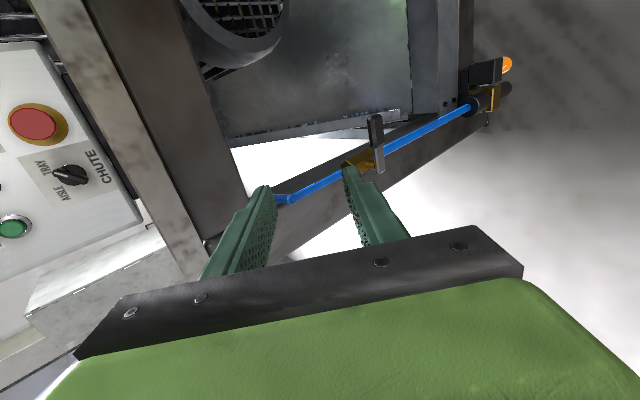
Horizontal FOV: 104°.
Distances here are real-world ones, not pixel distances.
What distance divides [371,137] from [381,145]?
0.068ft

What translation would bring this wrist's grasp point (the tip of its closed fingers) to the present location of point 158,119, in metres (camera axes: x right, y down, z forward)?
(-0.142, -0.068, 0.051)

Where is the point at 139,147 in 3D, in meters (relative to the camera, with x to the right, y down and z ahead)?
(-0.159, -0.046, 0.224)

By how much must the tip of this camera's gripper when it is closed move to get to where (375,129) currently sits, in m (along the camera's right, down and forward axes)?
(0.074, -0.077, 0.116)

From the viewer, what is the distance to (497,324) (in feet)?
0.150

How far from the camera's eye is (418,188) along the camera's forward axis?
1.003m

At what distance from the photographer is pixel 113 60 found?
0.689 feet

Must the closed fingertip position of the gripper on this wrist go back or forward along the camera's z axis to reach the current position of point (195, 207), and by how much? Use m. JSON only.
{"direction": "forward", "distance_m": 0.087}

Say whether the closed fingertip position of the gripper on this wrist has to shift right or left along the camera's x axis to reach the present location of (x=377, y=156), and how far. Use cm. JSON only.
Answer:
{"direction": "right", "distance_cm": 8.0}

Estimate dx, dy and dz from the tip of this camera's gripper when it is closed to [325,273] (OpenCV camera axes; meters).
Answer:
(0.010, 0.026, -0.117)

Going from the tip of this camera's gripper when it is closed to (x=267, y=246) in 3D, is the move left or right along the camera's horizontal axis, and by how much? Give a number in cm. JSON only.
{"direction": "left", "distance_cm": 2.2}

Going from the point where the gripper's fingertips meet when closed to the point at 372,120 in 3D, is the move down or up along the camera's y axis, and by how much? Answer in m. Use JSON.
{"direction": "up", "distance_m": 0.087}

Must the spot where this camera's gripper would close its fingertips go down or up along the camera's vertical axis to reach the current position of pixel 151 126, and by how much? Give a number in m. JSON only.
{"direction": "up", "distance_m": 0.061}

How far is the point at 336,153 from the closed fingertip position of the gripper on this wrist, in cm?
113.0

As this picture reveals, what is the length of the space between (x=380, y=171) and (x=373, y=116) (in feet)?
0.229

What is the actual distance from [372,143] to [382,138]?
0.050 feet

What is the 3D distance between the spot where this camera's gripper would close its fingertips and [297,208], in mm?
173

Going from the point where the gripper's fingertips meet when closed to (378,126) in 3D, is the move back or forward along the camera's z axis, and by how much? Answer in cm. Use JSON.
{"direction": "forward", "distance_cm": 11.8}

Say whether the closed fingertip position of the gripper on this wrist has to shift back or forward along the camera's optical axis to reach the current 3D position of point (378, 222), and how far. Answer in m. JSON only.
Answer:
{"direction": "back", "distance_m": 0.081}

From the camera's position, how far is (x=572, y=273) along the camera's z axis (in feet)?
2.388
